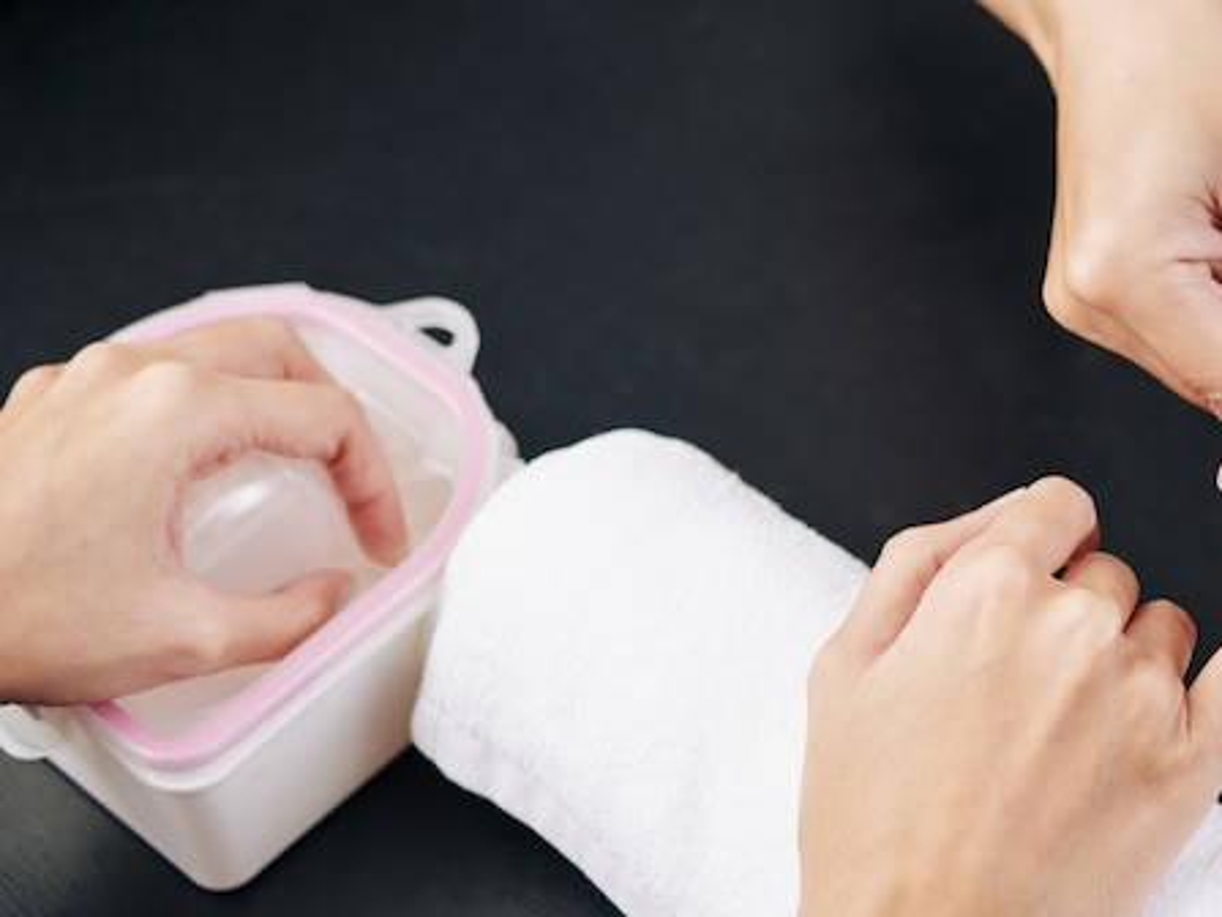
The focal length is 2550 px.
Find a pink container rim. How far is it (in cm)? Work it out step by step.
Location: (383, 590)
Edge pixels: (203, 765), (383, 312)
Size in pixels = sqrt((383 - 203)^2 + (765 - 312)^2) = 487 px
Physical size ≈ 12.5 cm
Distance = focal length * physical size / size in pixels = 2550 * 12.5 / 487 = 65.5 cm
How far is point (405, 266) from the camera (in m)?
0.803
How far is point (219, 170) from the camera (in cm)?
82.6
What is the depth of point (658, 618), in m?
0.634
